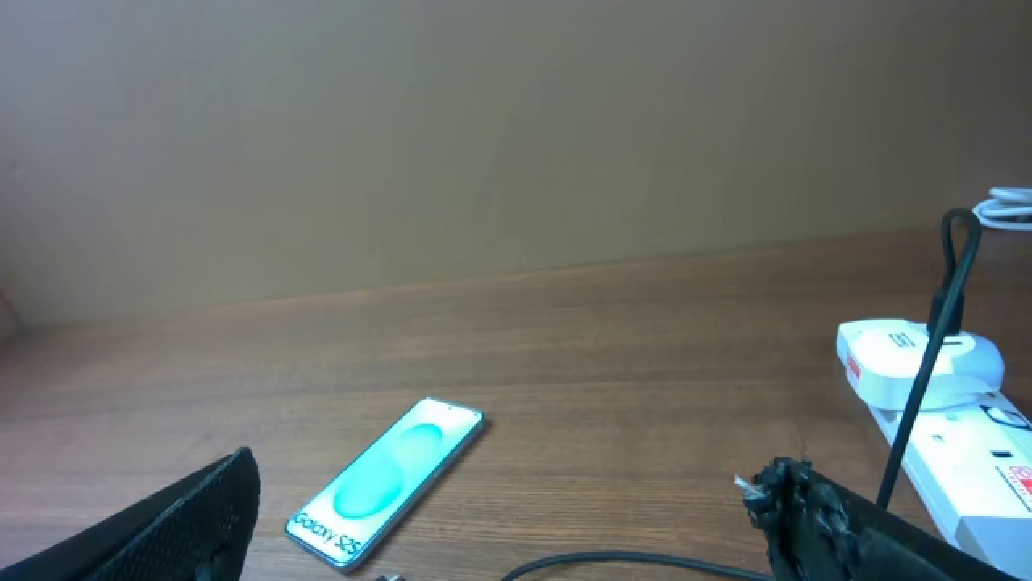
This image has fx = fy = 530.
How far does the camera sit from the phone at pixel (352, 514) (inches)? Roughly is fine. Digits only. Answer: 13
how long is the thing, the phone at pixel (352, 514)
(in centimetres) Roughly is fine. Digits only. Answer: 14
